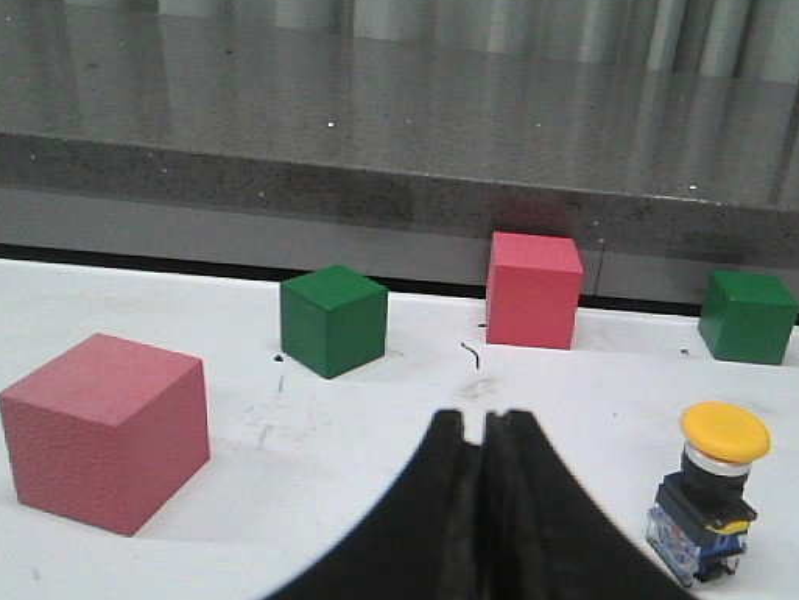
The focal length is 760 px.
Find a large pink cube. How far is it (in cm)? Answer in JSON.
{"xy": [105, 426], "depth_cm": 31.4}
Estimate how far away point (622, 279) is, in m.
0.590
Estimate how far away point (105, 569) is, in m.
0.321
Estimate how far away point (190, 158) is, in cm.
54.1
